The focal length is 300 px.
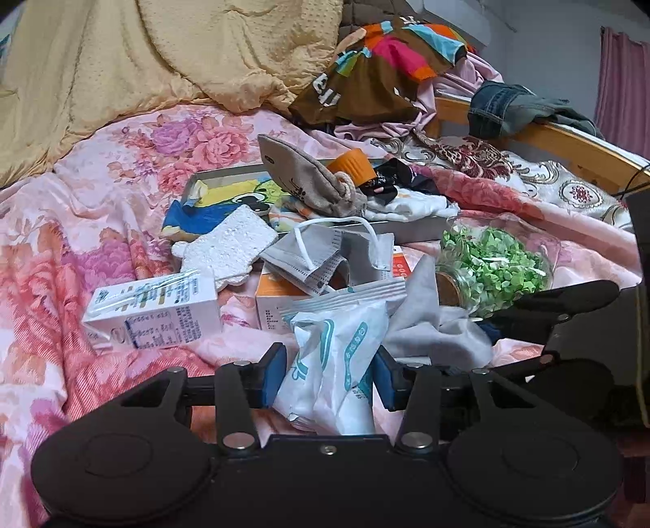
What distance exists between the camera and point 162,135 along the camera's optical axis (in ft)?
1.853

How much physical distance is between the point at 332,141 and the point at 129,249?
1.638 ft

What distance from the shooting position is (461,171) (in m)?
0.477

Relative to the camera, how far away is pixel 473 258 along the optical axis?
26.7 cm

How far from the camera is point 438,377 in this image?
0.092 m

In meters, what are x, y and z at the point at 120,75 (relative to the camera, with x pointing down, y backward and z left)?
(-0.560, -0.537, 0.571)

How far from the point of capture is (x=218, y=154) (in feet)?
1.956

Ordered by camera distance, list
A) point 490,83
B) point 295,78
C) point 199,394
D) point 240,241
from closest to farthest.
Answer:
point 199,394
point 240,241
point 490,83
point 295,78

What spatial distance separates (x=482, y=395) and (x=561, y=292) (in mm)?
139

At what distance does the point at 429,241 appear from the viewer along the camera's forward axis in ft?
1.193

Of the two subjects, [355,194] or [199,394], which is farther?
[355,194]

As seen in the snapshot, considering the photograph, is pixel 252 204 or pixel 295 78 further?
pixel 295 78

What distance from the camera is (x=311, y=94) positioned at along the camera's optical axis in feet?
2.228

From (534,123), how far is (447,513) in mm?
672

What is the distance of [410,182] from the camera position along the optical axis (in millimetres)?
371

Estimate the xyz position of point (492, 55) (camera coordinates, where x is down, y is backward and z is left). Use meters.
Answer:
(-1.899, -1.756, -1.383)

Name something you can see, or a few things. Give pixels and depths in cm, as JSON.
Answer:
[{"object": "wooden bed rail", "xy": [569, 142], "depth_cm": 40.3}, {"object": "cartoon cloth", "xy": [228, 199], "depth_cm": 45.3}, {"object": "white sponge", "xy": [228, 252], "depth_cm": 27.1}, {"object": "milk carton", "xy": [159, 309], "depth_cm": 19.2}, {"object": "beige pouch", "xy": [309, 179], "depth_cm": 31.2}, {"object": "yellow quilt", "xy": [163, 53], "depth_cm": 60.6}]

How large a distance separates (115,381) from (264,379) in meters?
0.126
